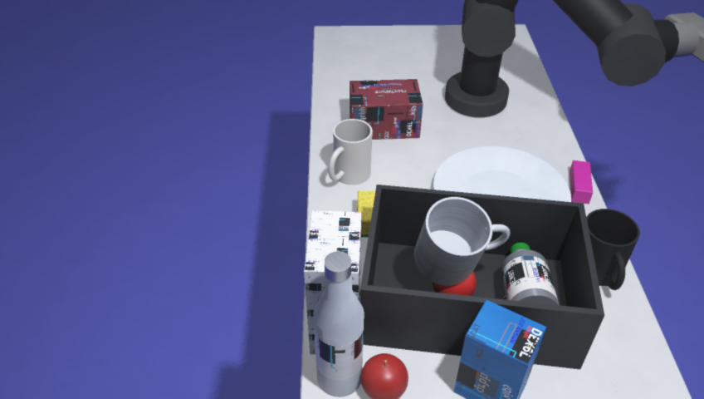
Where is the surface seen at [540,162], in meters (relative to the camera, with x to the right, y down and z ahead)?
(0.337, -0.066, 1.158)

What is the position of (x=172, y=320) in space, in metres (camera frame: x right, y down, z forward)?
(-0.496, 0.333, 1.791)

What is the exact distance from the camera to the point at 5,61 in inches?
108.81

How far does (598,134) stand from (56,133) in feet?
6.605

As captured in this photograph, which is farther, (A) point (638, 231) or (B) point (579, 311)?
(A) point (638, 231)

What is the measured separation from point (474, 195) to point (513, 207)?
60 millimetres

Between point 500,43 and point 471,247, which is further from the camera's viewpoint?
point 500,43

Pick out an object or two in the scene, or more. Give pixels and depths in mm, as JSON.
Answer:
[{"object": "mug", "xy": [456, 235], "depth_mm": 938}]

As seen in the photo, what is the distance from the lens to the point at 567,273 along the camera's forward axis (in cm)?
95.7

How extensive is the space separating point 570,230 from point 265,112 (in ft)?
5.635

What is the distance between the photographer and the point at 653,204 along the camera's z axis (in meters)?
2.138

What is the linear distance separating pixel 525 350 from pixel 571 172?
19.47 inches

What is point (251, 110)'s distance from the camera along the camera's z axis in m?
2.508

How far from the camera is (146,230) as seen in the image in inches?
80.31

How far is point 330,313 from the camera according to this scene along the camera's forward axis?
0.737 m

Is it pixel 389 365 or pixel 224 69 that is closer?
pixel 389 365

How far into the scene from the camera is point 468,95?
1281 millimetres

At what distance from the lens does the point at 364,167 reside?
1.120 metres
